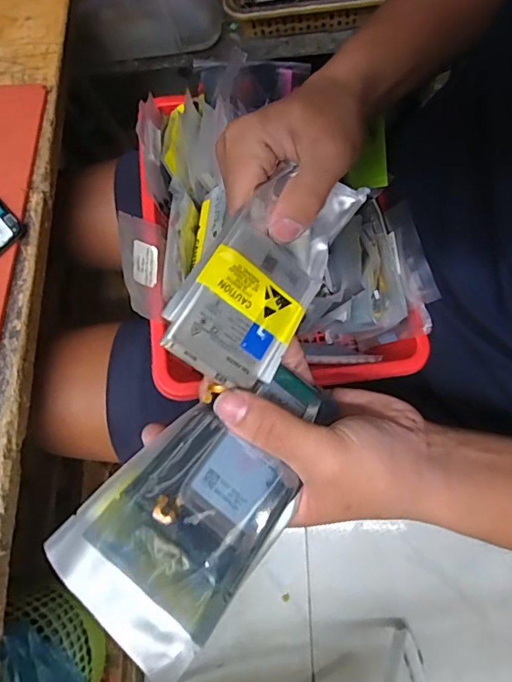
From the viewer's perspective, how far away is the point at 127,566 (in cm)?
23.9

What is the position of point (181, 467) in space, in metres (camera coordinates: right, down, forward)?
(-0.037, 0.062, 0.259)

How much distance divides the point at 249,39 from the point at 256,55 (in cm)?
2.4

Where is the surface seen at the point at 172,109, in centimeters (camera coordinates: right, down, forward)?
(-7.5, -20.9, 40.7)

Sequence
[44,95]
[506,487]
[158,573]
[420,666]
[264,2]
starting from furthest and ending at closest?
[420,666], [264,2], [44,95], [506,487], [158,573]

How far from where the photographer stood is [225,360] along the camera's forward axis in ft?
0.87

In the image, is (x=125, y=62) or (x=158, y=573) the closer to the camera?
(x=158, y=573)

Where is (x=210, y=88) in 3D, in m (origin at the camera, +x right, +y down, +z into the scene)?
(-0.039, -0.215, 0.381)

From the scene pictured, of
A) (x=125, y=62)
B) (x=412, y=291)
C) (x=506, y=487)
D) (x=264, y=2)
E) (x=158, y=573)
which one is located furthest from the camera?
(x=125, y=62)

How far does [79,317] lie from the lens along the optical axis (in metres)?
0.89

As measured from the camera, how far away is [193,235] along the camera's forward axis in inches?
14.92

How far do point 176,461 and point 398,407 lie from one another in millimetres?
132

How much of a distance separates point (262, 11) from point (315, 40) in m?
0.09

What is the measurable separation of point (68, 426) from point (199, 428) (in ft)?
0.70

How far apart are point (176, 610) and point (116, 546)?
0.04m

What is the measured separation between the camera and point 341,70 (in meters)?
0.28

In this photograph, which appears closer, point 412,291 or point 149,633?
point 149,633

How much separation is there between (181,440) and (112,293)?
2.339 ft

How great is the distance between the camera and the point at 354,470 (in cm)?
24.9

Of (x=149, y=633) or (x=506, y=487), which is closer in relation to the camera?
(x=149, y=633)

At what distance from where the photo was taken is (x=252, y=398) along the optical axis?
0.26m

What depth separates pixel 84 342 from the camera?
0.45 m

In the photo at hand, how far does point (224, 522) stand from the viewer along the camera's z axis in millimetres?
260
